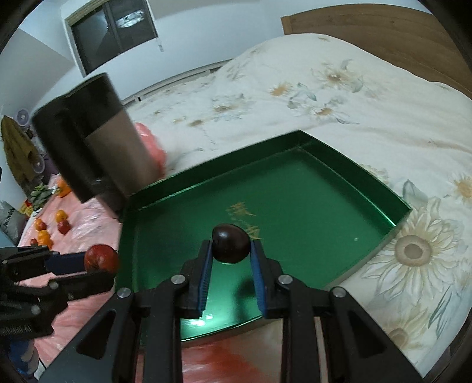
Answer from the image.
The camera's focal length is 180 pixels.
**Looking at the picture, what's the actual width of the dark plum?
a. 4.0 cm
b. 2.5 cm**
b

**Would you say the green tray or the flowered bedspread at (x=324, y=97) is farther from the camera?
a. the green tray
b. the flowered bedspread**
b

